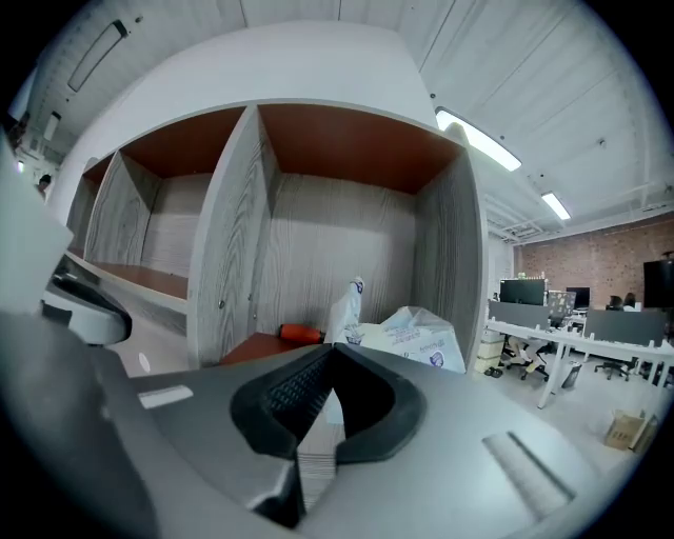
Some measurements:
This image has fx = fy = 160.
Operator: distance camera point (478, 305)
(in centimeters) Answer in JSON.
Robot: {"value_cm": 11.9}
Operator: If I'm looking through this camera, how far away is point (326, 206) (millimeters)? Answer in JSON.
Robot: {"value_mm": 243}
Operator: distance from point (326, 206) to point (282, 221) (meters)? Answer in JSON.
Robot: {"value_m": 0.073}
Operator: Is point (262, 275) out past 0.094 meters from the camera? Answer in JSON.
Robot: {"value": true}
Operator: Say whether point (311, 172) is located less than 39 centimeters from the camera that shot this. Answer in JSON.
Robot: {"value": true}
